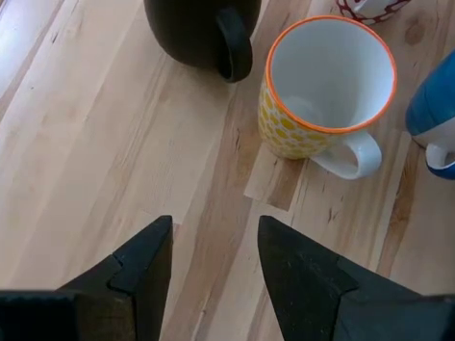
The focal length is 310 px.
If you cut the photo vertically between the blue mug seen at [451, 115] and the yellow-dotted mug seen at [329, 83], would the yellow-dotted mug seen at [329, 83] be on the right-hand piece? no
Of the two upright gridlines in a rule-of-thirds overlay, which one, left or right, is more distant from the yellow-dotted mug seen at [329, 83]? left
